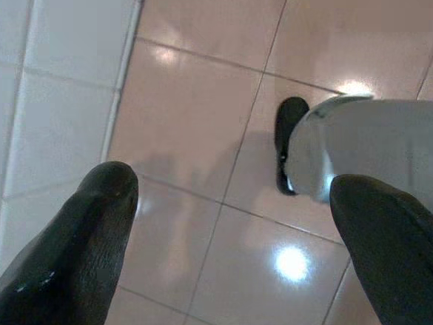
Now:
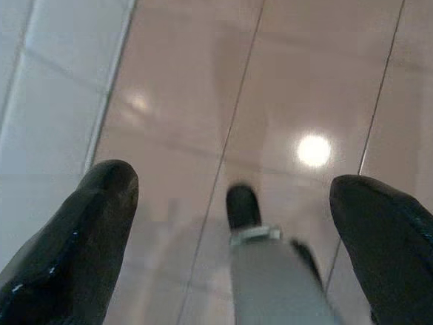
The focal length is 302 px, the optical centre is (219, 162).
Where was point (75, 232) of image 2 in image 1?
on the gripper
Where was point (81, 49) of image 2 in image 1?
out of view
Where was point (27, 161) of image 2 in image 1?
[62, 47]
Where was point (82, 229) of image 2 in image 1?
on the gripper
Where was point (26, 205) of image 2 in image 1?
[63, 99]
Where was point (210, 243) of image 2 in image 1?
[250, 157]
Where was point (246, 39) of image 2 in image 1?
out of view
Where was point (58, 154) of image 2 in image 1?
[93, 50]
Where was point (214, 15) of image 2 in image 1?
out of view
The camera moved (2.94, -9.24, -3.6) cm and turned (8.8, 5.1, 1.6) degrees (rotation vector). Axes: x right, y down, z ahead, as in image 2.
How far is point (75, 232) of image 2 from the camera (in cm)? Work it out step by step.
In image 1: it moves with the camera, so can't triangulate
Depth ≈ 6.3 cm
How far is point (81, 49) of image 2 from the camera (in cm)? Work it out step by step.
In image 1: out of view, so can't triangulate
Depth ≈ 54.2 cm
